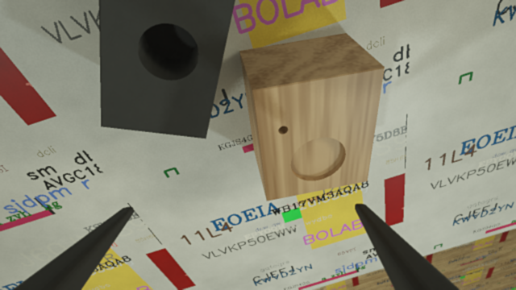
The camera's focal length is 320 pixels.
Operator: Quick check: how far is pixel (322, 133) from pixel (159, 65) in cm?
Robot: 8.0
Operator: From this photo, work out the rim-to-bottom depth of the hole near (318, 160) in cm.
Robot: 0.3
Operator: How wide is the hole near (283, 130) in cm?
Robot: 0.5
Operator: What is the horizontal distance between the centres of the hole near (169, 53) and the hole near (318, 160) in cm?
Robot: 9.0
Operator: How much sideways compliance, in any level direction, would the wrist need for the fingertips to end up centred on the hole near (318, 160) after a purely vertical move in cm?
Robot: 4.2
